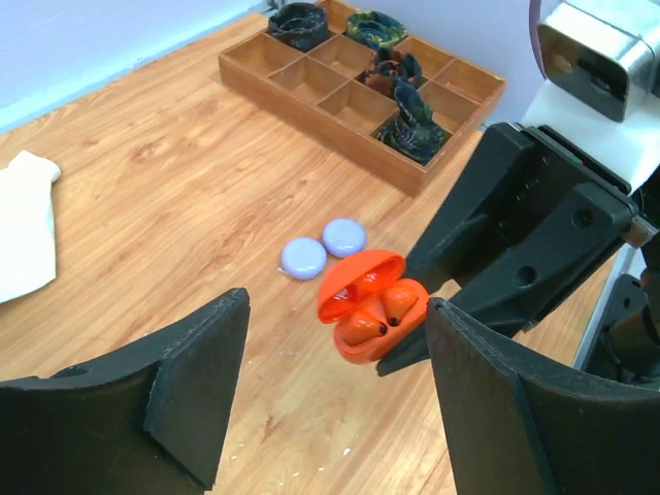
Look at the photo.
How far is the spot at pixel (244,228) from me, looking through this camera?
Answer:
46.8 cm
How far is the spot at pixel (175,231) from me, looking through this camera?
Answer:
45.6 cm
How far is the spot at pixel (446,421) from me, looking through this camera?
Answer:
12.1 cm
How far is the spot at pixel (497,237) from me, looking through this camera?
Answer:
20.9 cm
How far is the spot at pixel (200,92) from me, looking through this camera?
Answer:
59.4 cm
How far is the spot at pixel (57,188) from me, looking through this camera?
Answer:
47.2 cm
